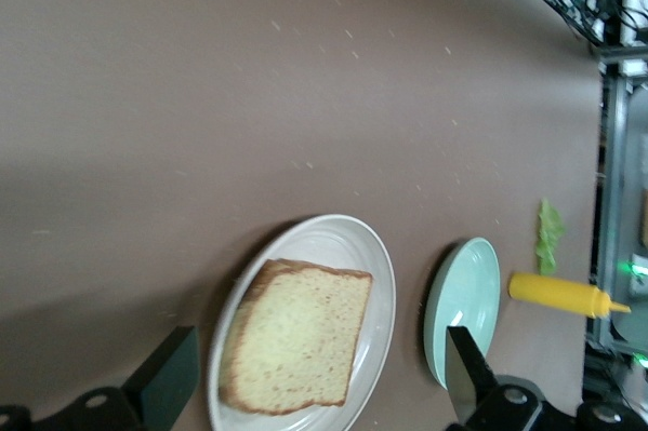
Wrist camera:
Looking down the gripper's axis, how far ahead of the tips is the plate at <332, 241>?
A: 35.7 cm B: 19.6 cm C: 10.8 cm
B: 19.6 cm
In the wrist cam view, is the bread slice at <289, 349> up or down from where the gripper points, and by how much?
A: up 8.4 cm B: down 8.4 cm
B: down 8.4 cm
Looking at the gripper, is the bread slice at <289, 349> off to its left or its right?
A: left B: right
A: left
